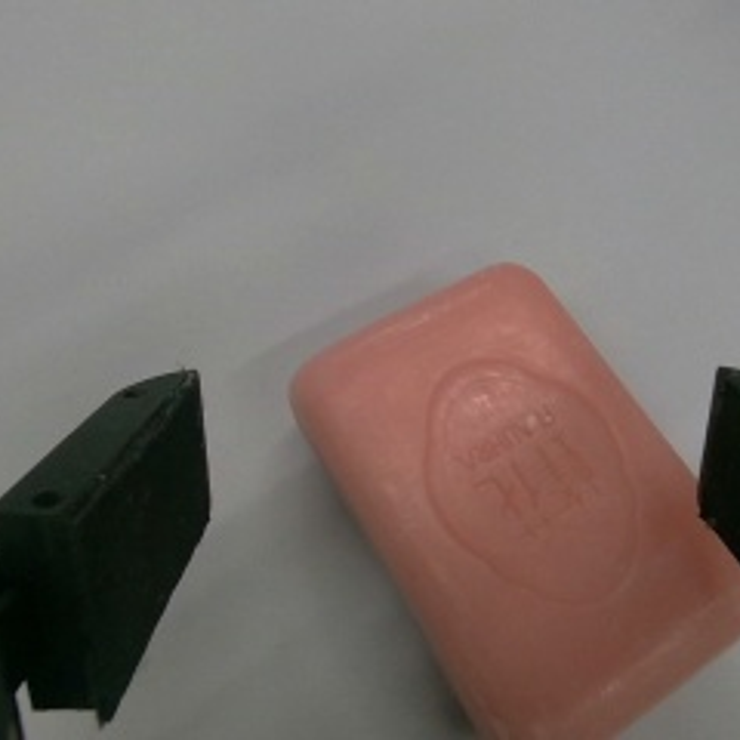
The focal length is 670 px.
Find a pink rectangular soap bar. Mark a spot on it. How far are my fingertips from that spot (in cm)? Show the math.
Where the fingertips would meet: pixel (442, 414), depth ≈ 11.4 cm
Pink rectangular soap bar: pixel (525, 501), depth ≈ 11.5 cm
Forward = object depth - fingertip depth = 11.5 - 11.4 = 0.1 cm
Right of the fingertips ≈ 1.4 cm
Down from the fingertips ≈ 1.5 cm
Total distance = sqrt(forward^2 + right^2 + down^2) = sqrt(0.1^2 + 1.4^2 + 1.5^2) = 2.1 cm
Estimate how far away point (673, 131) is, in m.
0.184
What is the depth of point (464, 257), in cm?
16.3
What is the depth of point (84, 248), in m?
0.158
